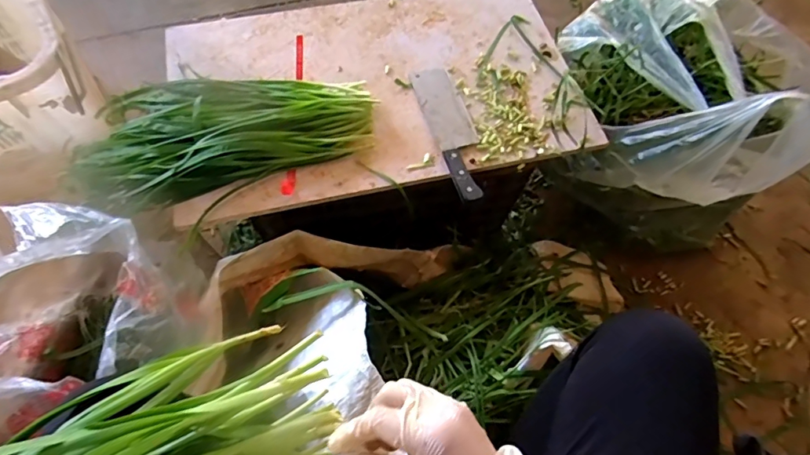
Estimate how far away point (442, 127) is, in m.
0.713
